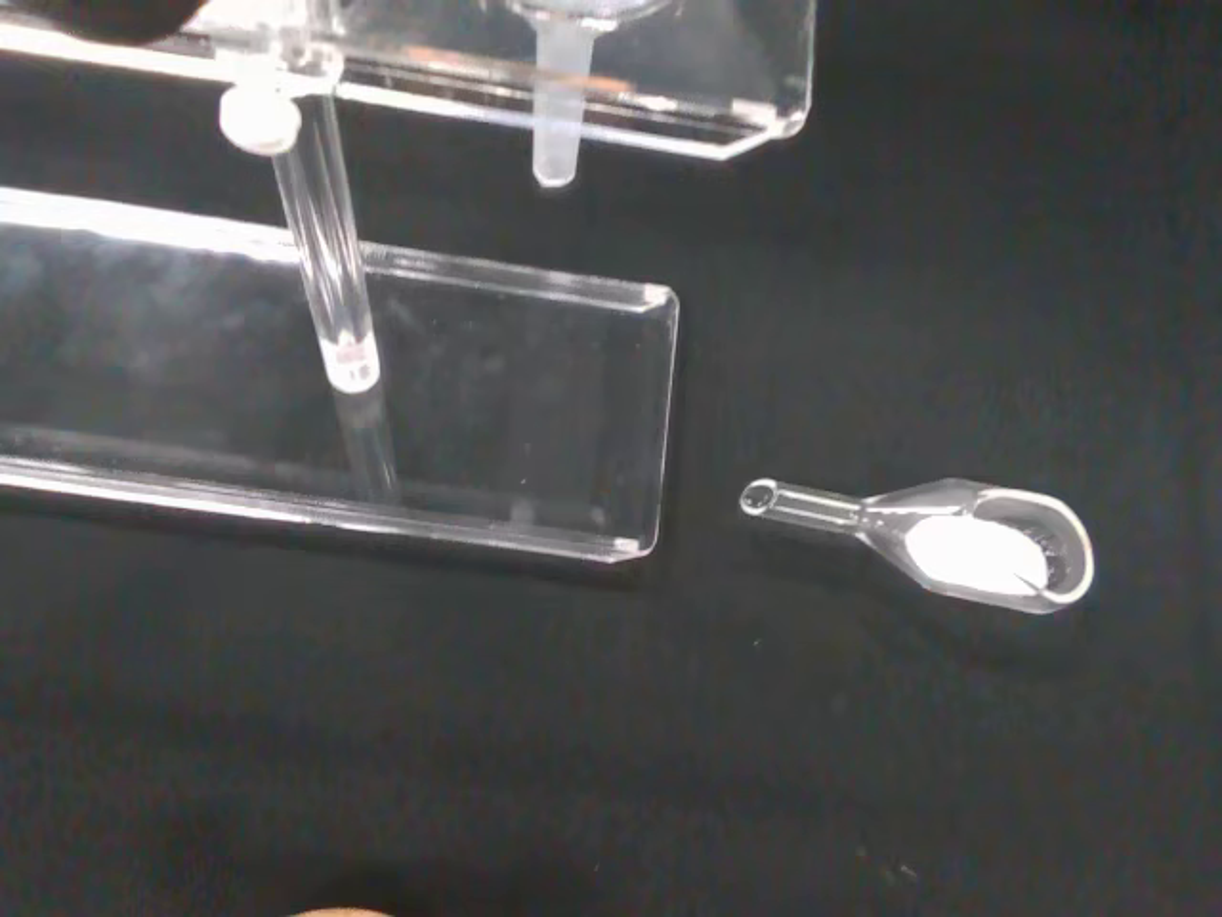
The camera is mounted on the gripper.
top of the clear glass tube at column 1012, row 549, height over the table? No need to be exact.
2 cm
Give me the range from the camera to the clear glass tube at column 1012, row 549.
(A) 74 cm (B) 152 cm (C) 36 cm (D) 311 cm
C
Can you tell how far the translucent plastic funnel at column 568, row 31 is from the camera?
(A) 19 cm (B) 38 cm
A
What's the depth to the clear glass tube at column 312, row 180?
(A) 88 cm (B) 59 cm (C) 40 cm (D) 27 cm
D
